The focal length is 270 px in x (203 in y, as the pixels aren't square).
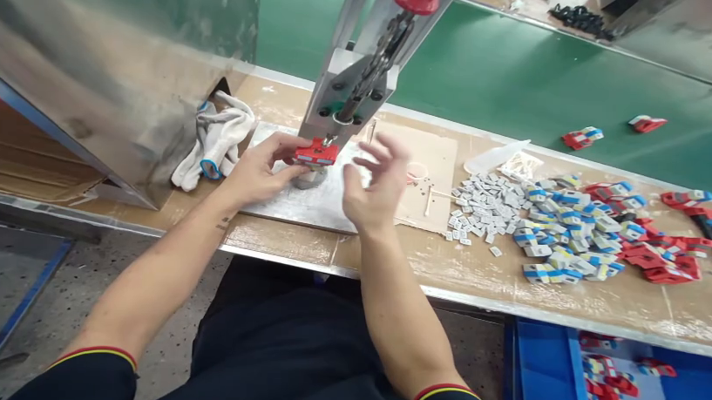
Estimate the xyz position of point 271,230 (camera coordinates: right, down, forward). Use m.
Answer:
(-0.115, 0.056, 0.357)

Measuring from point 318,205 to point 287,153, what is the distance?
0.346 ft

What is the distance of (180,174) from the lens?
0.322m

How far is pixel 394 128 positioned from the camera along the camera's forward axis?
51.6cm

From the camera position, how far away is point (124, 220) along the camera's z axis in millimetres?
291

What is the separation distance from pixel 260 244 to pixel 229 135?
0.194m

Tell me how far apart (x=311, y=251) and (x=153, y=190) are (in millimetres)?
223

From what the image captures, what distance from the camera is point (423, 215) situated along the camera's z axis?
0.456 meters

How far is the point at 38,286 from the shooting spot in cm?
61.8

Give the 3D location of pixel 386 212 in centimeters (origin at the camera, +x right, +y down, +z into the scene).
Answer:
(3.1, 1.9, 31.0)

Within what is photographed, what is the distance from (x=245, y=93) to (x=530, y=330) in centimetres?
85.5

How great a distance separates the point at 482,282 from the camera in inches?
17.67

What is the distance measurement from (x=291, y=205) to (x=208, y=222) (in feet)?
0.392

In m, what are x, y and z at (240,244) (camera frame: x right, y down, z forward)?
(-0.153, 0.078, 0.338)

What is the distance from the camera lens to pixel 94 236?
82.9 cm

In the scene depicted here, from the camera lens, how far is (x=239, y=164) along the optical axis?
293 millimetres

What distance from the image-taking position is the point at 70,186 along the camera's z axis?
215 millimetres
